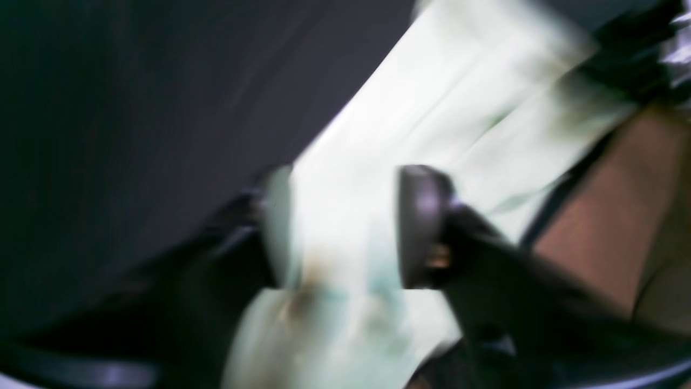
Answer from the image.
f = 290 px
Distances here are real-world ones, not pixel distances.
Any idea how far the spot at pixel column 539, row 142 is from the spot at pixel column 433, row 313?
14.5 cm

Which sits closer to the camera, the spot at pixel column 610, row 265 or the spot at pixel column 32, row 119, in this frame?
the spot at pixel column 32, row 119

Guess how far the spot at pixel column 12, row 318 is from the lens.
17.9 cm

